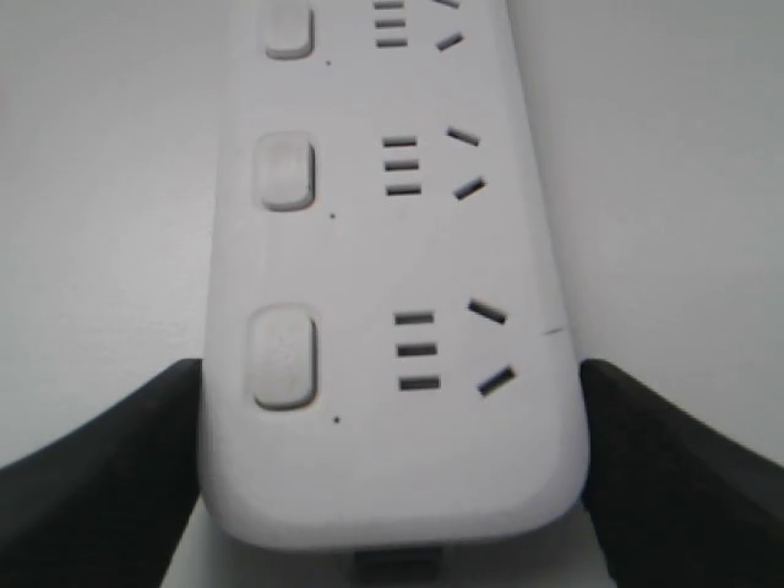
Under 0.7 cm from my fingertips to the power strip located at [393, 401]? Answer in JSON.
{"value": false}
